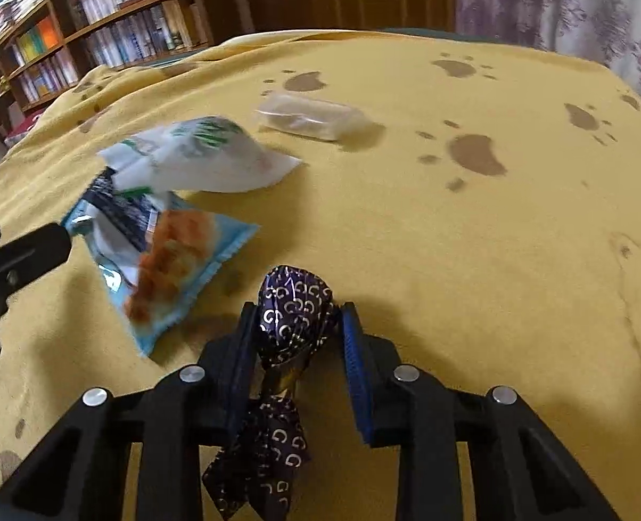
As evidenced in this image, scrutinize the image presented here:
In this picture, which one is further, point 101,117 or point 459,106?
point 101,117

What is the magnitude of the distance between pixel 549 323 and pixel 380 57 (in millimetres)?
284

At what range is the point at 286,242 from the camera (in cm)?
16.1

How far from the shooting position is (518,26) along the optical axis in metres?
0.55

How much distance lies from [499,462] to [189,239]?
13.7cm

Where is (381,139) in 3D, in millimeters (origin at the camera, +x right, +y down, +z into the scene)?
(41, -78, 200)

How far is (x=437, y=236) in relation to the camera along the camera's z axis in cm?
15.3

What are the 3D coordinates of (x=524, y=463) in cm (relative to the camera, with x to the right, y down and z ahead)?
(4.2, 4.3, 4.8)

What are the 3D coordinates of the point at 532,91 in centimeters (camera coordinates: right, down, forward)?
(20.0, -14.7, 22.4)

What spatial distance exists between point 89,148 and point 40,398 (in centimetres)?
22.2

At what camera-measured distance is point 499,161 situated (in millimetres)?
177

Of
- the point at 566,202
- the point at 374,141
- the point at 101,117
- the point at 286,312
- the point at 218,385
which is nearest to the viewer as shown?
the point at 218,385

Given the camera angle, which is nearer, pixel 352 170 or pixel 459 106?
pixel 352 170

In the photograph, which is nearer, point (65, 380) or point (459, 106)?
point (65, 380)

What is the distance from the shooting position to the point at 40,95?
1230mm

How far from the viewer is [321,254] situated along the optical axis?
0.15m

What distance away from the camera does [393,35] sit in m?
0.31

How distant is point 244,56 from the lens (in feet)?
0.97

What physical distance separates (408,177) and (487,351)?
105mm

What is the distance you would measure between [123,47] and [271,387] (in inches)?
61.20

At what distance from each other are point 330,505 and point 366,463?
2.1 centimetres

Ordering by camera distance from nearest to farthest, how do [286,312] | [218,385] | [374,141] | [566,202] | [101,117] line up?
[218,385] < [286,312] < [566,202] < [374,141] < [101,117]

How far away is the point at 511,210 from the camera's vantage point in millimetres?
155
